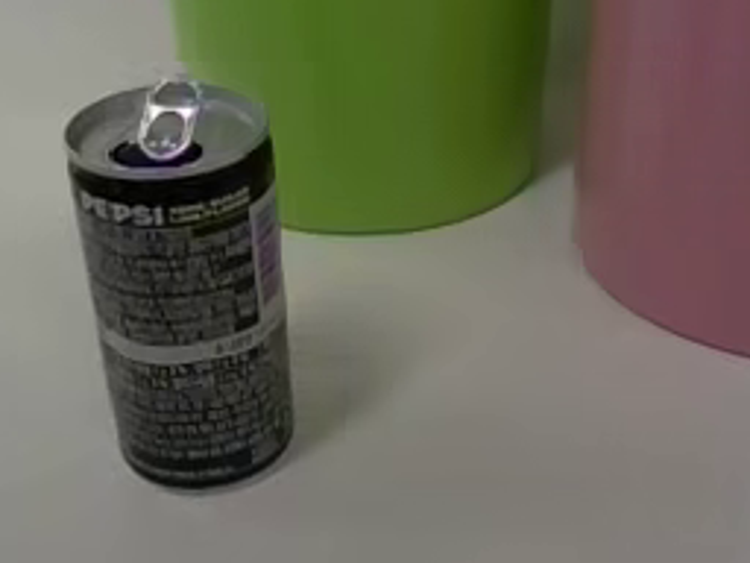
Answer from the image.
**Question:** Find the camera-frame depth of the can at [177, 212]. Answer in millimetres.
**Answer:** Approximately 275 mm.

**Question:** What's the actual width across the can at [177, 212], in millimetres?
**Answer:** It measures about 48 mm.

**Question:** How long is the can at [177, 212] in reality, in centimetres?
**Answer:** It measures roughly 11.2 cm.

